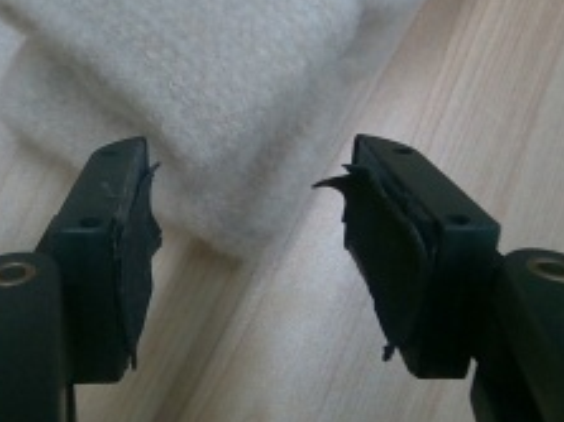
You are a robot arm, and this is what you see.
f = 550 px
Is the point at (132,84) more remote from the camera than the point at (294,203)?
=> Nope.
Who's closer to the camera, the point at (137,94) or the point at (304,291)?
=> The point at (137,94).
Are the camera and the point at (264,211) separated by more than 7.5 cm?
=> Yep.
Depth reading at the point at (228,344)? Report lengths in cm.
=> Roughly 13.6 cm.
